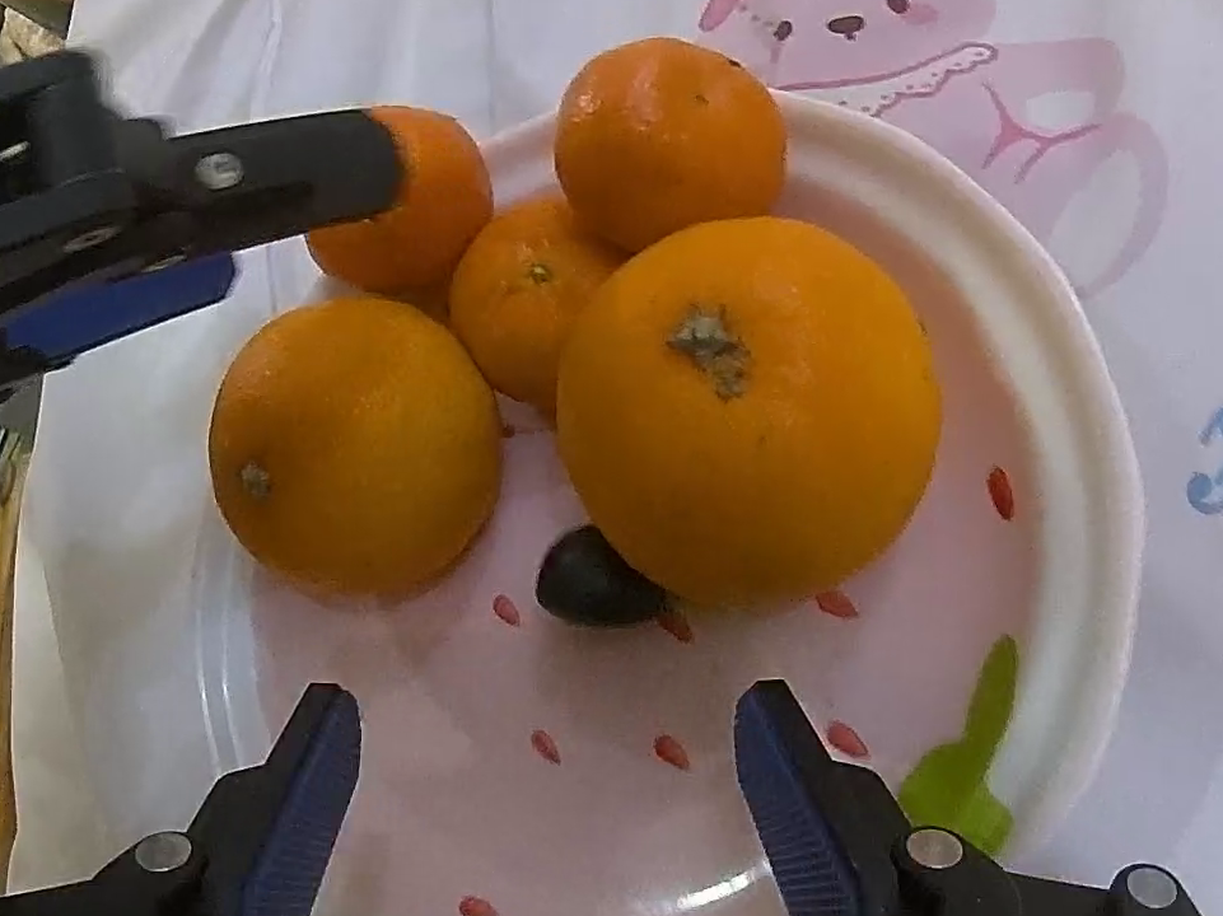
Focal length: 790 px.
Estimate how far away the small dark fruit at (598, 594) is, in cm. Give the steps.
Actual size ≈ 2.1 cm
Opposite edges: (548, 548), (632, 626)
Size in pixels = sqrt((632 - 548)^2 + (626 - 548)^2) = 115 px
Depth = focal length * actual size / size in pixels = 790 * 2.1 / 115 = 14.4 cm
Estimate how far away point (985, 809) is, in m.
0.093
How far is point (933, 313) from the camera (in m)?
0.122
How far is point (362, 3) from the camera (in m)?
0.240
